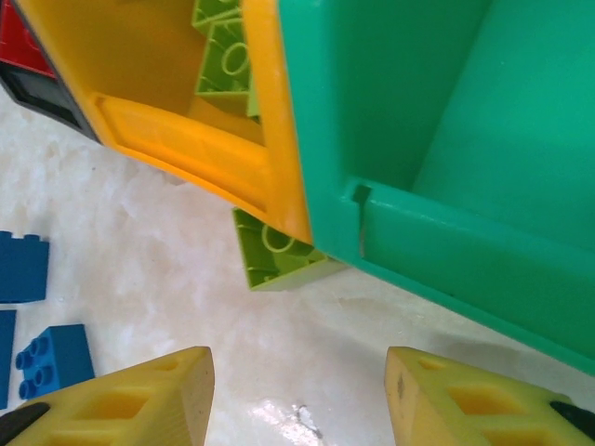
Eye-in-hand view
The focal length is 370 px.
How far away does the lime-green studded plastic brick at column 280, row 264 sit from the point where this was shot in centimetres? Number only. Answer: 12.8
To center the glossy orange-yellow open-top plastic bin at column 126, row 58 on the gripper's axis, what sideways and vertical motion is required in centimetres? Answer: left 7.0, up 7.0
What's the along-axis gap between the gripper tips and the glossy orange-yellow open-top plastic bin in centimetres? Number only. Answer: 9.6
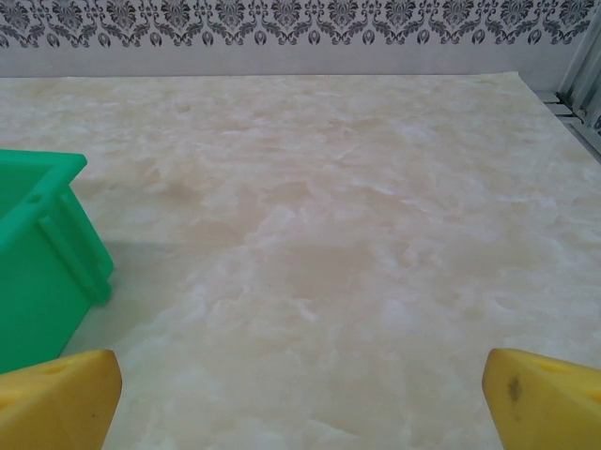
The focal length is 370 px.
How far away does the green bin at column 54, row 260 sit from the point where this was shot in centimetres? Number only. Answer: 17.1
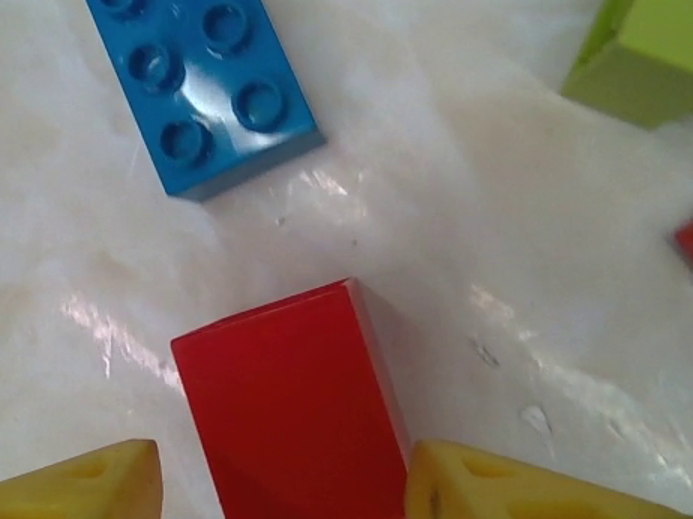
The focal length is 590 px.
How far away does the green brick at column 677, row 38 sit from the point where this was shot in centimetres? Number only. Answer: 8.6
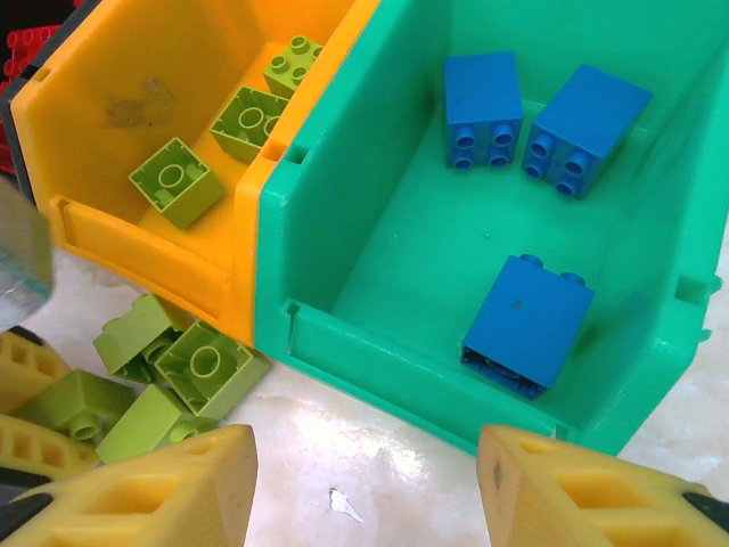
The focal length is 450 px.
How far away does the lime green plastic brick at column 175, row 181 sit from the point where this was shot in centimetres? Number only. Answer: 22.5
